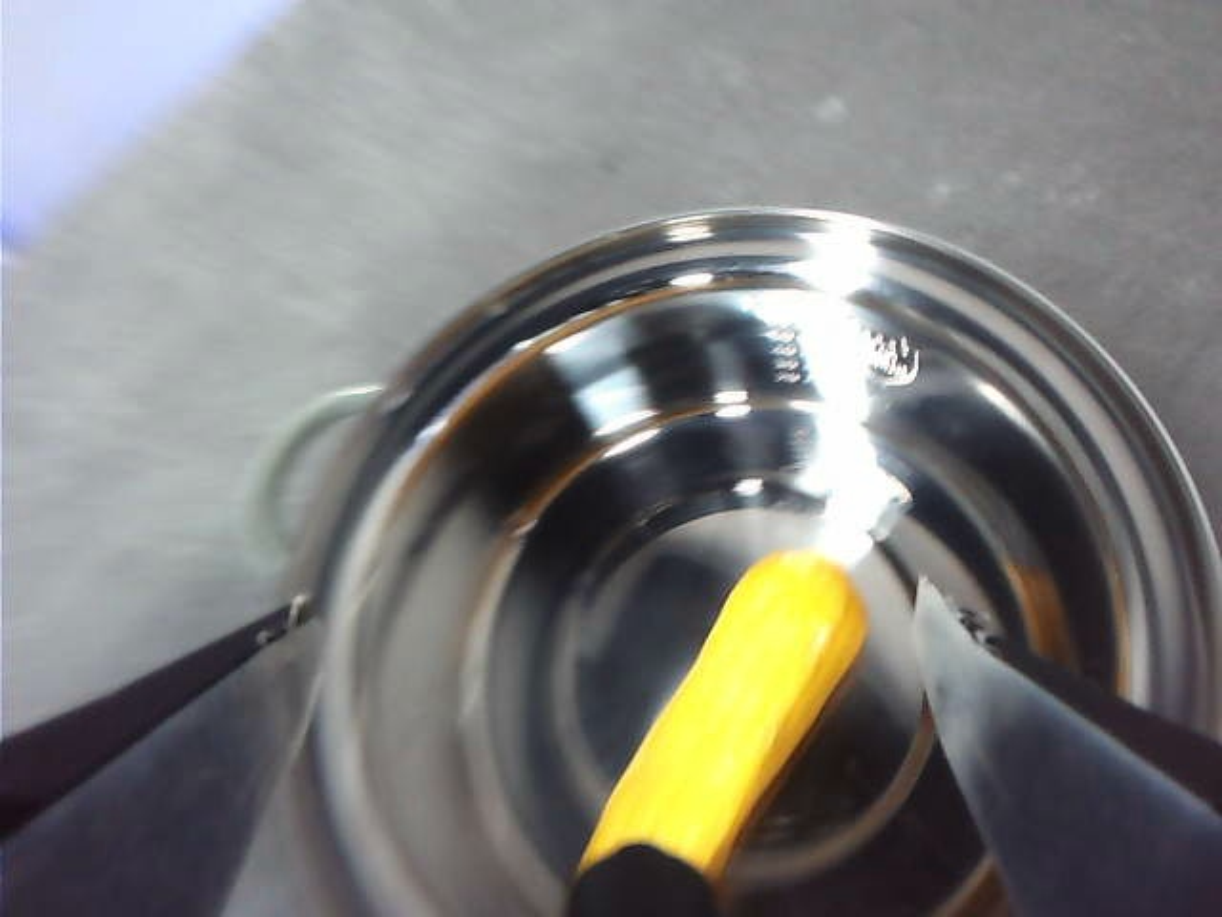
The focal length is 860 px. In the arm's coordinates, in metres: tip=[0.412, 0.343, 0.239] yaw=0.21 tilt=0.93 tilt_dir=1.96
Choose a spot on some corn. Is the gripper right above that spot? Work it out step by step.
Corn: at (736, 713)
Spot straight below the gripper: (722, 775)
Gap right in the image ≈ 0.005 m
Gap up in the image ≈ 0.016 m
Image right, in the arm's axes = (cos(yaw), sin(yaw)) = (cos(0.21), sin(0.21)) = (0.978, 0.208)
Image up, in the arm's axes = (-sin(yaw), cos(yaw)) = (-0.208, 0.978)
Move = gap right × image right + gap up × image up = 0.005 × (0.978, 0.208) + 0.016 × (-0.208, 0.978) = (0.002, 0.017) m
Target = tip + move = (0.412, 0.343) + (0.002, 0.017) = (0.414, 0.360) m
Length of the move = √(0.002² + 0.017²) = 0.017 m
Lined up (within 0.02 m)? 0.017 < 0.02, so yes
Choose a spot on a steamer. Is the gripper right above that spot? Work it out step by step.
Steamer: at (650, 554)
Spot straight below the gripper: (722, 775)
Gap right in the image ≈ -0.029 m
Gap up in the image ≈ 0.089 m
Image right, in the arm's axes = (cos(yaw), sin(yaw)) = (cos(0.21), sin(0.21)) = (0.978, 0.208)
Image up, in the arm's axes = (-sin(yaw), cos(yaw)) = (-0.208, 0.978)
Move = gap right × image right + gap up × image up = -0.029 × (0.978, 0.208) + 0.089 × (-0.208, 0.978) = (-0.047, 0.081) m
Target = tip + move = (0.412, 0.343) + (-0.047, 0.081) = (0.365, 0.424) m
Length of the move = √((-0.047)² + 0.081²) = 0.094 m
Lined up (within 0.02 m)? 0.094 ≥ 0.02, so no
